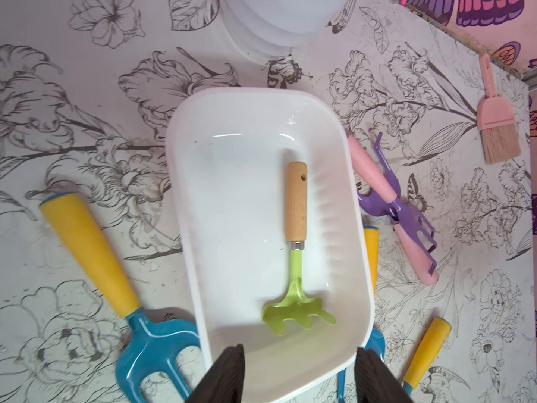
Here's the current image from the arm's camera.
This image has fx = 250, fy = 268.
<question>My fingers vs the yellow handle at <65, 212>: how far apart, left to right?
(1) left: 18 centimetres
(2) right: 18 centimetres</question>
<answer>1</answer>
<question>Is the arm lined up on the wooden handle at <297, 170>, give or take 3 centimetres?
(1) No
(2) Yes</question>
<answer>2</answer>
<question>how far sideways is the white storage box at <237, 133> from the tool tip
(1) right: 7 centimetres
(2) left: 7 centimetres</question>
<answer>2</answer>
<question>Estimate how much forward motion is left before the fingertips come level with the white storage box.
(1) 13 centimetres
(2) 21 centimetres</question>
<answer>2</answer>
